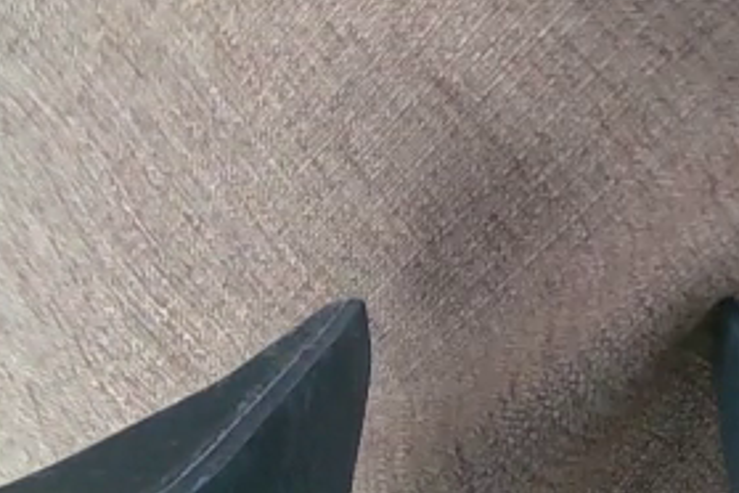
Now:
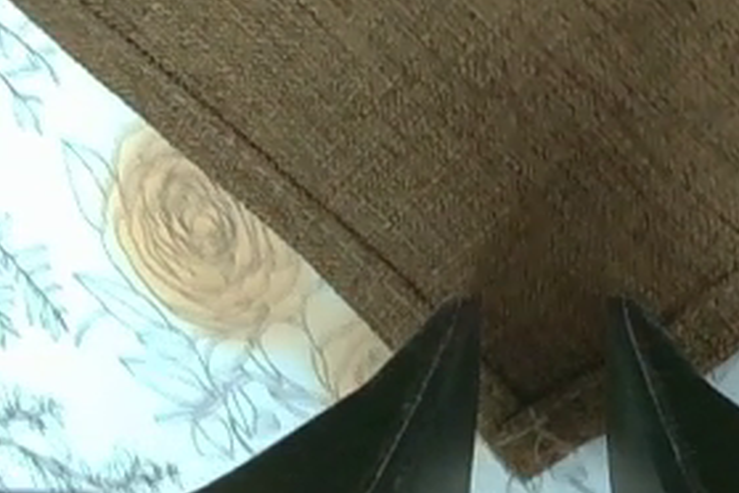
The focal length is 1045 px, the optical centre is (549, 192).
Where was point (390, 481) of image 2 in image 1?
on the gripper
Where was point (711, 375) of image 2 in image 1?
on the gripper
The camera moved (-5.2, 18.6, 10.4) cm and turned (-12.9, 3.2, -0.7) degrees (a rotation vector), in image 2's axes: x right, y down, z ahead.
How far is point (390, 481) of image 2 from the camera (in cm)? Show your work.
Same point in image 1: it moves with the camera, so can't triangulate
Depth: about 8.3 cm
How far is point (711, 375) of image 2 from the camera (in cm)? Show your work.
Same point in image 1: it moves with the camera, so can't triangulate
Depth: about 15.1 cm
